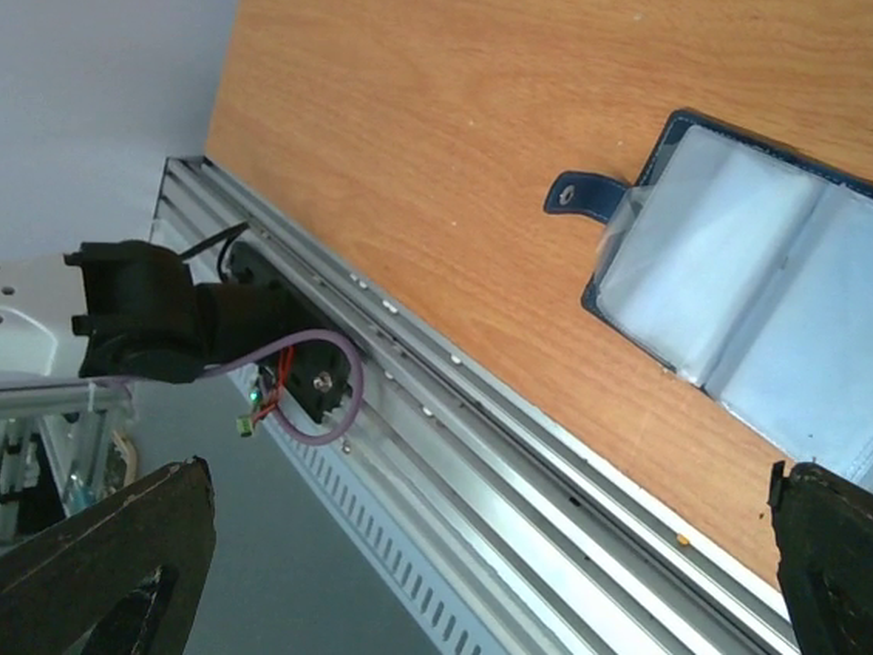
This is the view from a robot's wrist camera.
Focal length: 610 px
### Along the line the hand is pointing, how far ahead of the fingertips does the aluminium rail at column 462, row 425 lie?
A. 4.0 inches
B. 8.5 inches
B

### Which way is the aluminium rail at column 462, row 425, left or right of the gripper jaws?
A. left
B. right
A

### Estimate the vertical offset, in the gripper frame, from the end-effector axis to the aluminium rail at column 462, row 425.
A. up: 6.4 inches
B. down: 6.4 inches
B

